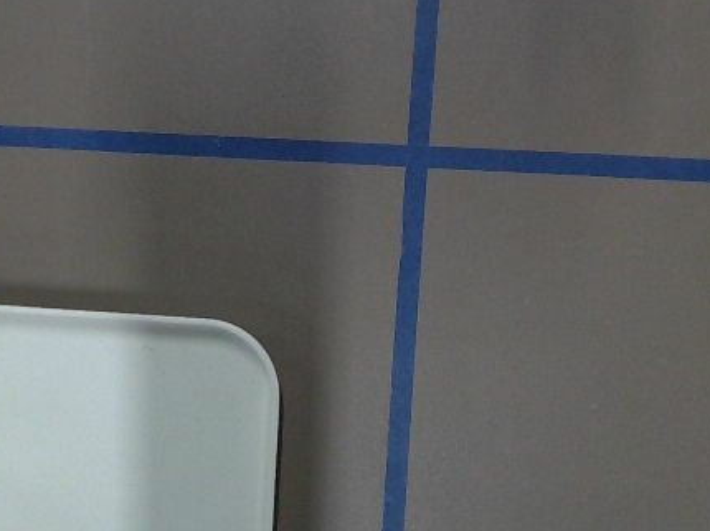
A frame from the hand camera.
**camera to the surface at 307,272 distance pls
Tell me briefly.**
Close to 354 mm.

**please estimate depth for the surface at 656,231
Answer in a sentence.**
I'd say 343 mm.

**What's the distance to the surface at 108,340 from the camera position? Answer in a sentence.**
The surface at 108,340 sits about 360 mm away.

